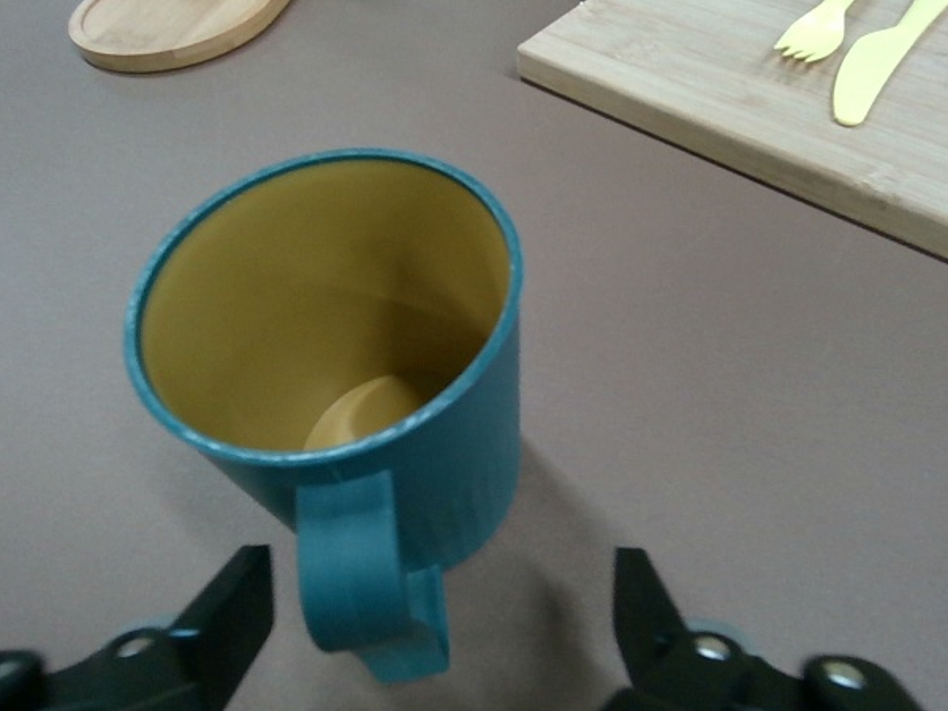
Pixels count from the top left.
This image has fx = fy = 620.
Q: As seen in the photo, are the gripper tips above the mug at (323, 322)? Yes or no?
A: no
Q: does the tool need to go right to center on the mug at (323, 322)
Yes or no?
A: no
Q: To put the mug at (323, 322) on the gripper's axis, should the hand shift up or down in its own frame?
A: up
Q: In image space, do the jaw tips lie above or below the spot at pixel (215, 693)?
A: above
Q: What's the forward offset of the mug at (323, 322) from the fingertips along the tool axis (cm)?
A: 2.9 centimeters
